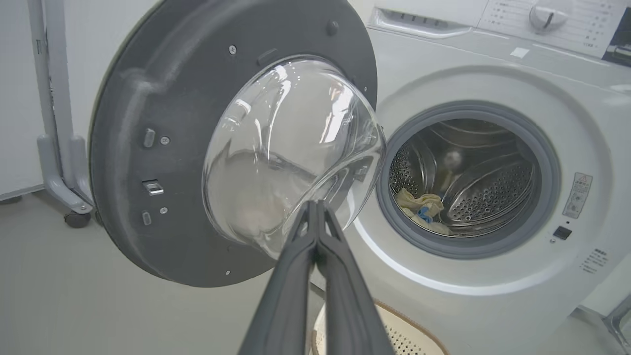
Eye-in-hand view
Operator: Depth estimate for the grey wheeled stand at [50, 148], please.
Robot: 69 centimetres.
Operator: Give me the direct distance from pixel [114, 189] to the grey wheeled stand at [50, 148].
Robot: 81 centimetres.
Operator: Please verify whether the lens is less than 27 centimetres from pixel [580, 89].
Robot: No.
